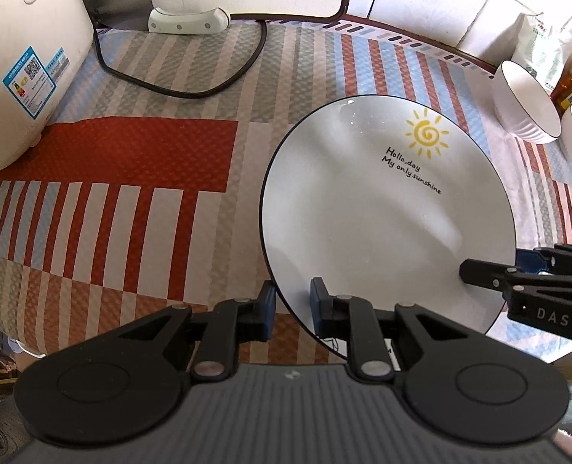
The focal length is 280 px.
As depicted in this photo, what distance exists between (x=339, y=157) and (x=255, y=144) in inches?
3.03

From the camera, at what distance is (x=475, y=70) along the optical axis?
0.294 meters

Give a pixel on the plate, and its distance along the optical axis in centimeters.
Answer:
[386, 221], 20.2 centimeters

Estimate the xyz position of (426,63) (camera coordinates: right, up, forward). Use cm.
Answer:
(17.8, 21.3, 28.3)

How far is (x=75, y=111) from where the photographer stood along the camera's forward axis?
23.1cm

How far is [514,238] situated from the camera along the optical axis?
6.85 inches

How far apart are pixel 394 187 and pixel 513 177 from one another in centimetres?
19.3

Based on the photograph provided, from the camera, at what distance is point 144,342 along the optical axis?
0.069 m

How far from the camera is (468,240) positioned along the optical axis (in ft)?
0.646

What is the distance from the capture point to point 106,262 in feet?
0.665

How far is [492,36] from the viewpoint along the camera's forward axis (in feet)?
0.859

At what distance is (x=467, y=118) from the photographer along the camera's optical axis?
0.264m

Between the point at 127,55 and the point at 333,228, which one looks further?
the point at 127,55

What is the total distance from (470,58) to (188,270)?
470mm

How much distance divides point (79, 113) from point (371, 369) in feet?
1.118

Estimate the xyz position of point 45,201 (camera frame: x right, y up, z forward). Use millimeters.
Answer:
(-242, 27, 208)

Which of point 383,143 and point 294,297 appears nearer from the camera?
point 294,297

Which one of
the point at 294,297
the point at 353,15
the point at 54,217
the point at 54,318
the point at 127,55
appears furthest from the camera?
the point at 353,15
